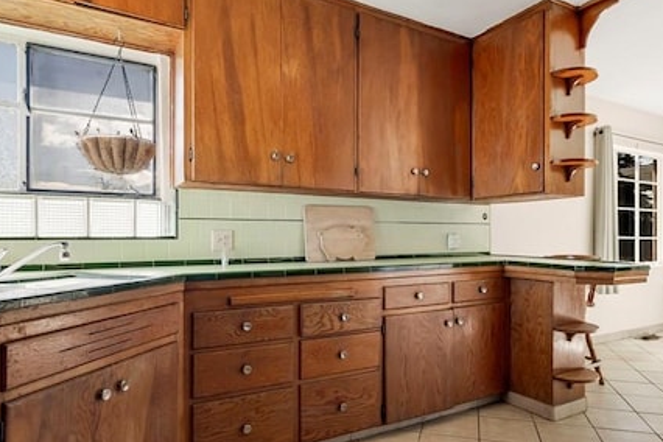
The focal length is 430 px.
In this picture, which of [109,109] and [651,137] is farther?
[651,137]

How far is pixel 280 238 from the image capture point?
2620mm

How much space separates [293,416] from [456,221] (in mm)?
1942

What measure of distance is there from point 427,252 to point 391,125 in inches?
40.1

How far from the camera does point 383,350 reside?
229 centimetres

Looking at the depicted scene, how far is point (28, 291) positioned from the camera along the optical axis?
1331 millimetres

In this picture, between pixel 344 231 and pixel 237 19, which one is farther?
pixel 344 231

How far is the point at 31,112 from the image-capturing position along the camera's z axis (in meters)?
2.12

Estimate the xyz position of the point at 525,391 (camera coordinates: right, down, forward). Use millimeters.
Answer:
(1219, 1070, 2590)

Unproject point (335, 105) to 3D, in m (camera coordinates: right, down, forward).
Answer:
(0.03, -0.66, 2.48)

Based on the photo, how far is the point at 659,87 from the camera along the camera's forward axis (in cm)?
400

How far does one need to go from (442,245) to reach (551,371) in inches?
45.0

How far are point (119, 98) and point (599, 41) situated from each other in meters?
3.24

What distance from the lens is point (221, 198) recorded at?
2462 millimetres

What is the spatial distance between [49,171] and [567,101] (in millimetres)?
2897

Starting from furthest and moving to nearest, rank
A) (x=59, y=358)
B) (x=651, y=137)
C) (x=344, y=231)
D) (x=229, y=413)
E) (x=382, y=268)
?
(x=651, y=137), (x=344, y=231), (x=382, y=268), (x=229, y=413), (x=59, y=358)

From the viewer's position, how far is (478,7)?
259 centimetres

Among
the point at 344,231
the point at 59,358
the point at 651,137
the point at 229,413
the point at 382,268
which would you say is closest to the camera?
the point at 59,358

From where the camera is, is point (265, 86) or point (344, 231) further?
point (344, 231)

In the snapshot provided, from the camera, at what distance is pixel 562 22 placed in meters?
2.55

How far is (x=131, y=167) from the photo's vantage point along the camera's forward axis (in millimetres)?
1979

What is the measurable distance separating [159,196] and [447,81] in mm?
1960

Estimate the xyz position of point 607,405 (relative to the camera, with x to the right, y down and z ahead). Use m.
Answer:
(1.80, 1.20, 2.66)
